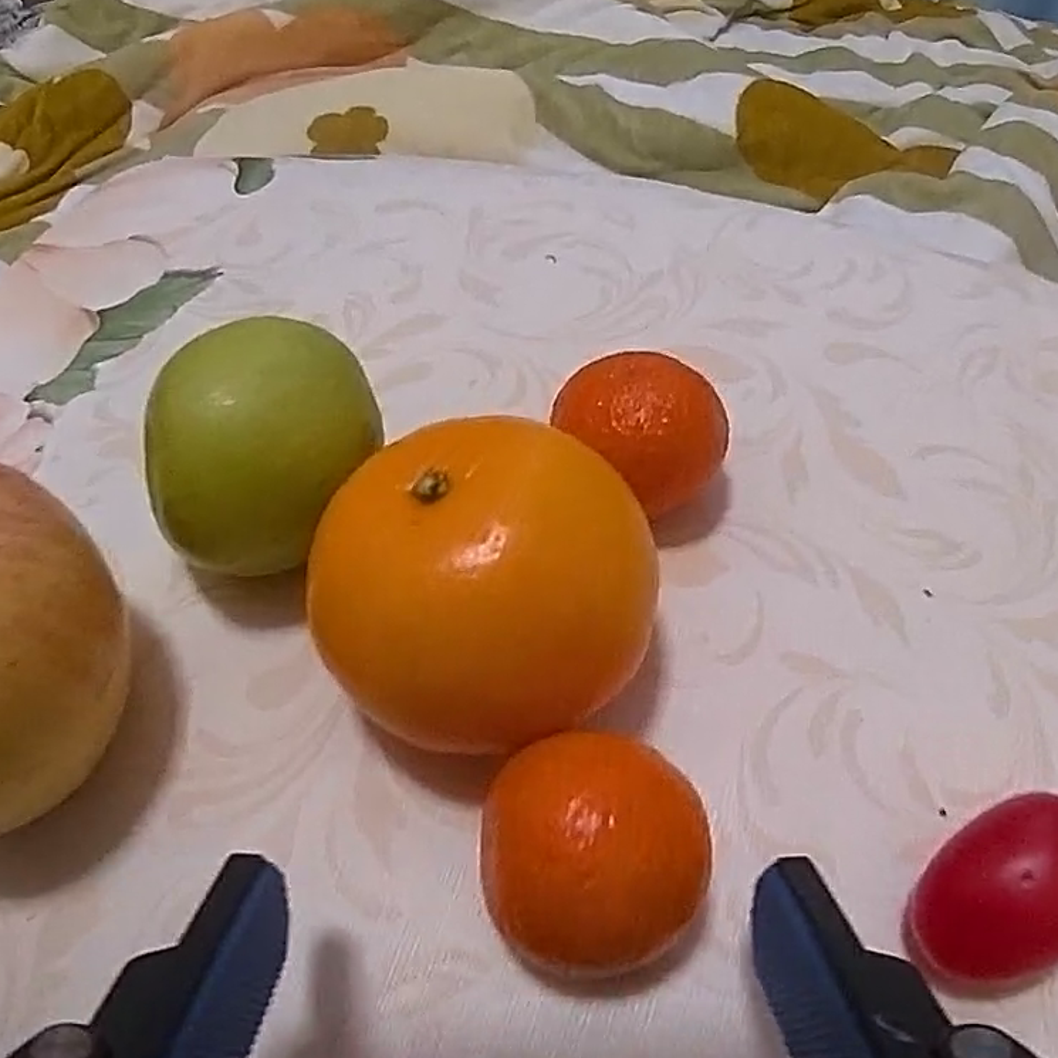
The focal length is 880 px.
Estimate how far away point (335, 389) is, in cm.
15.7
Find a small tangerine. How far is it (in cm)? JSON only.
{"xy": [595, 857], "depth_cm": 11.7}
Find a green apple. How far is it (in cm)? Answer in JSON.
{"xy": [262, 442], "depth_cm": 15.0}
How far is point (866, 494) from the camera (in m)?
0.180
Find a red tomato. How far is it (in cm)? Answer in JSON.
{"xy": [1011, 885], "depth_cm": 11.5}
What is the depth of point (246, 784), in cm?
16.0
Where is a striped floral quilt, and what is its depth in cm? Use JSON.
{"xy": [514, 40], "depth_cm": 66.9}
